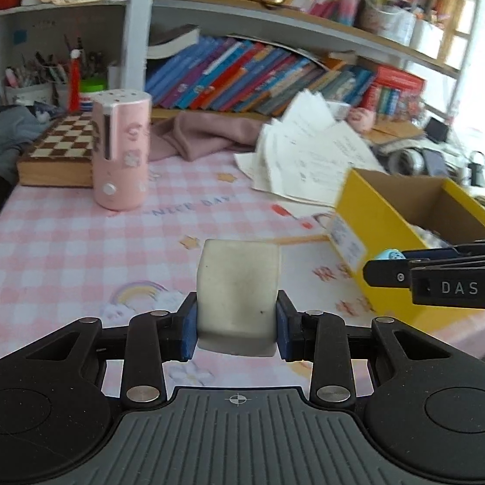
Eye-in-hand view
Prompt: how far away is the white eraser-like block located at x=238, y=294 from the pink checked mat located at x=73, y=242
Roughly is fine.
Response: 33 centimetres

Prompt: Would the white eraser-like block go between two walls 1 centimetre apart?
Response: No

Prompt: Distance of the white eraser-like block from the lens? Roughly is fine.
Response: 14 centimetres

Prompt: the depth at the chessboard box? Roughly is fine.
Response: 48 centimetres

